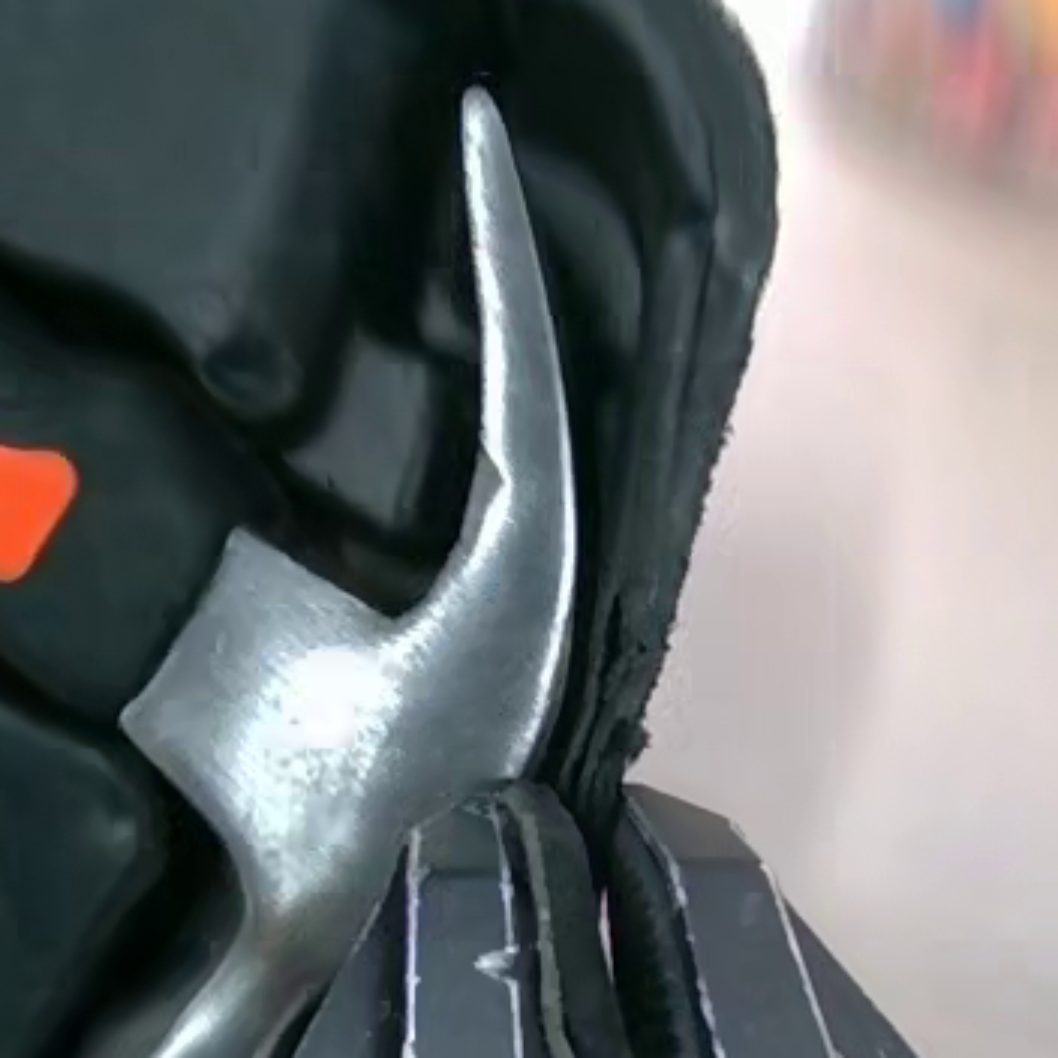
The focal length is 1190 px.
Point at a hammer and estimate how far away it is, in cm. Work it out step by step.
Position in the image: (320, 722)
Endpoints: (209, 595), (524, 770)
Apparent size = √((524 − 209)² + (770 − 595)²) = 360 px
Real size ≈ 3.1 cm
Depth = focal length × real size ÷ apparent size = 1190 × 3.1 ÷ 360 = 10.2 cm
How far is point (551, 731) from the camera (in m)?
0.100
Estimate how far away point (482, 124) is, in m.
0.094
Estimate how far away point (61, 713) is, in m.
0.109
